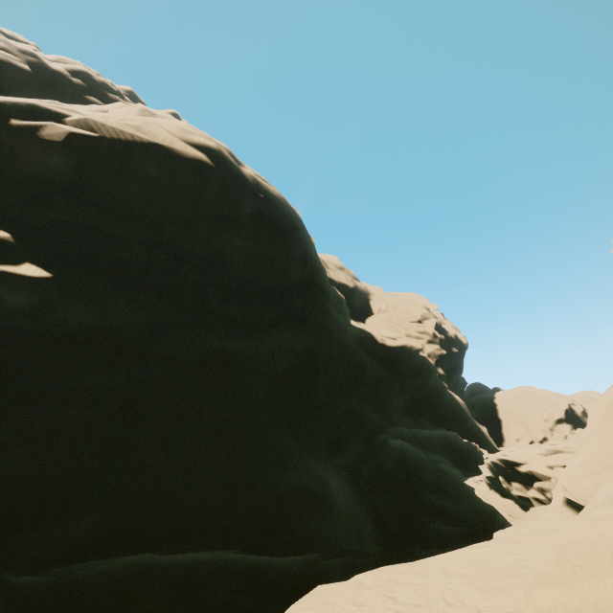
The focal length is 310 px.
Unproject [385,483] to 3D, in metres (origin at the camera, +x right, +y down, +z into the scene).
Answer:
(6.37, 14.24, 24.70)

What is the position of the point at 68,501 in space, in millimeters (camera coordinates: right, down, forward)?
(-10338, 8466, 13312)

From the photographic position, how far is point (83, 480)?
1391 centimetres

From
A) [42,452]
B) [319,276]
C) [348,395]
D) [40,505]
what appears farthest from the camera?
[319,276]

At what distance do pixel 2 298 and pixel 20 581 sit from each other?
1227cm

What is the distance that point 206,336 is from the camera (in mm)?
21609

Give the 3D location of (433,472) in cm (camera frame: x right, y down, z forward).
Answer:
(981, 1285, 2370)

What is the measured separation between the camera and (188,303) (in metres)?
20.4

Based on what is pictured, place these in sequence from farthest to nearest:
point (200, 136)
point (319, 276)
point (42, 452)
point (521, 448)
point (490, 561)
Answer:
point (319, 276) → point (200, 136) → point (521, 448) → point (42, 452) → point (490, 561)

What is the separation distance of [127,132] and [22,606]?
24003 mm

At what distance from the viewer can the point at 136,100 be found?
48.4 meters

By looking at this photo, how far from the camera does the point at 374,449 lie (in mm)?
28031

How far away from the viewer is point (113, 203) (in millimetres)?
19016

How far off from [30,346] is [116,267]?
564 cm

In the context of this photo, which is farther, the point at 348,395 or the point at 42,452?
the point at 348,395

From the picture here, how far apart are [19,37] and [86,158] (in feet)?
191

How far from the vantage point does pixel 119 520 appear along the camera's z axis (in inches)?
523

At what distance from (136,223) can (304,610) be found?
2108cm

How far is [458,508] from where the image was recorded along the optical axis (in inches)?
832

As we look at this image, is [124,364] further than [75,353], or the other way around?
[124,364]

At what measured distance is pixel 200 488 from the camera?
1578 centimetres

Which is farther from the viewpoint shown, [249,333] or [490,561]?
[249,333]

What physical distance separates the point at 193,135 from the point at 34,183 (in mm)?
11910
